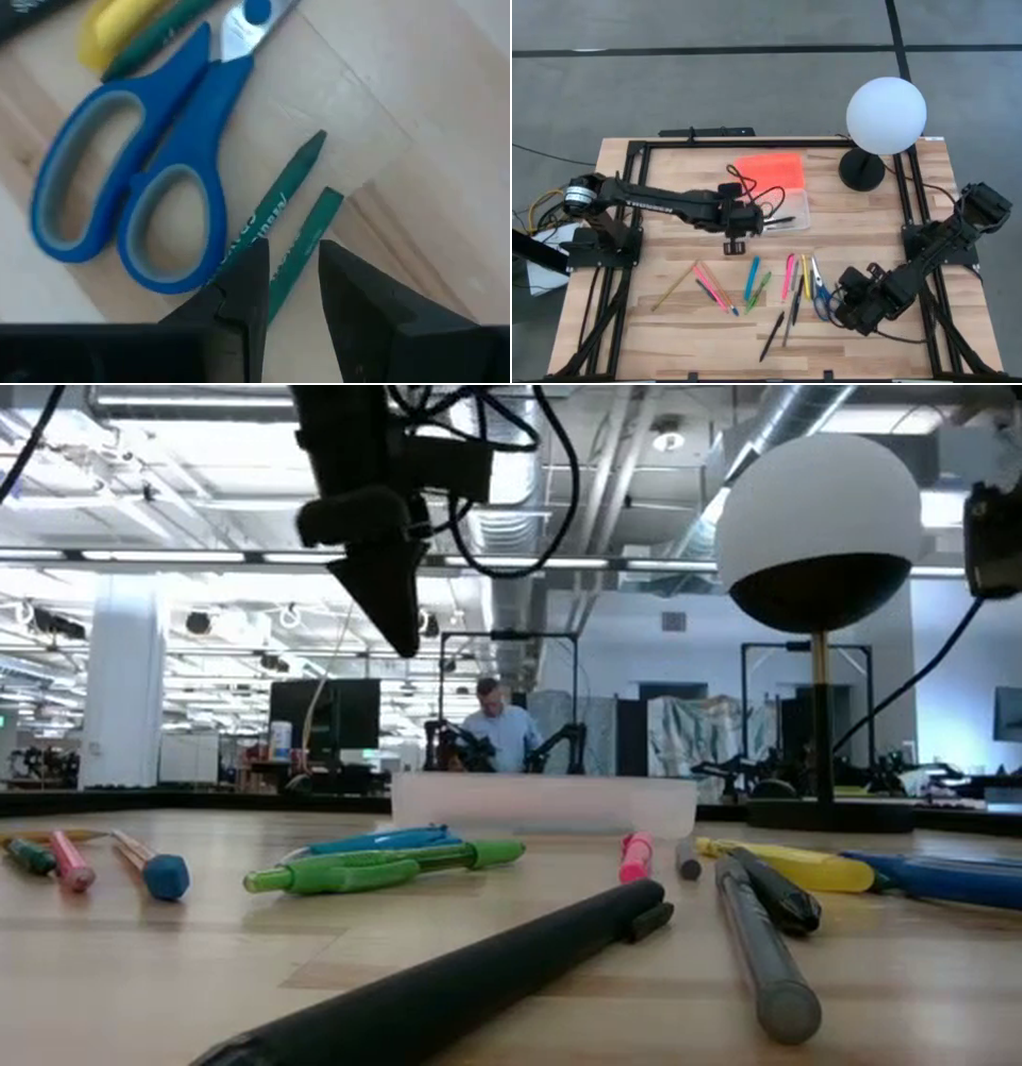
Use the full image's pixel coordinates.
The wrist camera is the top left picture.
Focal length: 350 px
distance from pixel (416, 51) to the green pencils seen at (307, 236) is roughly 3.0in
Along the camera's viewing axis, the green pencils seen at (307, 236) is 4.9in out.
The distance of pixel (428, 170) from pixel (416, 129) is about 0.6in.
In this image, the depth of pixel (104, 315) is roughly 5.3in.
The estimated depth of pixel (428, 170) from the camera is 4.8in.
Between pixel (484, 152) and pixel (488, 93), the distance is 0.8in.
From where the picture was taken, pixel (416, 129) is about 4.8in away.
